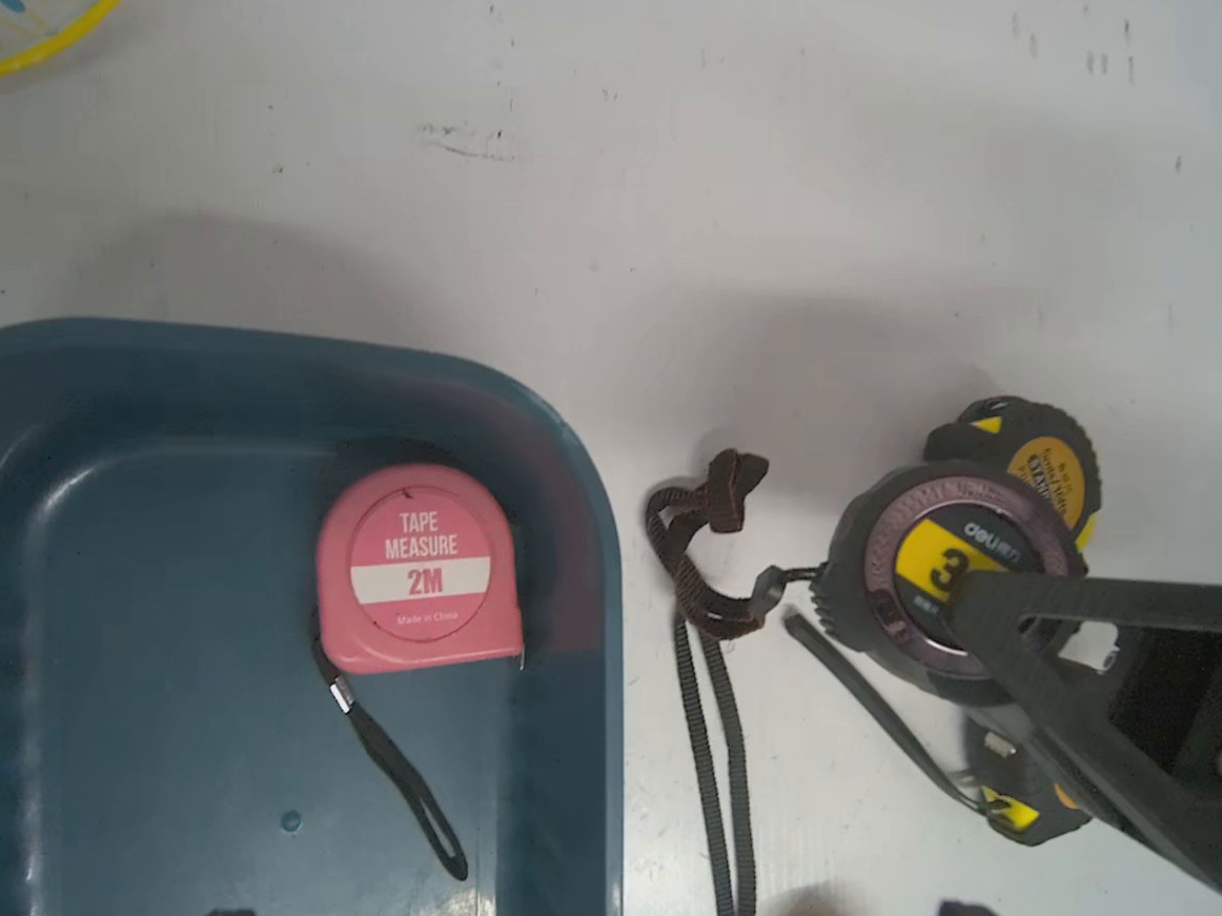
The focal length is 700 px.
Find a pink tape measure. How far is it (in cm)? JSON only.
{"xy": [413, 536], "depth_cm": 21.1}
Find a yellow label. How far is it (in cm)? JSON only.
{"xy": [1044, 452], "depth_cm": 29.8}
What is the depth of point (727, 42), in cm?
29.1
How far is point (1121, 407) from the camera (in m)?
0.374
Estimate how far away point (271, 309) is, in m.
0.228
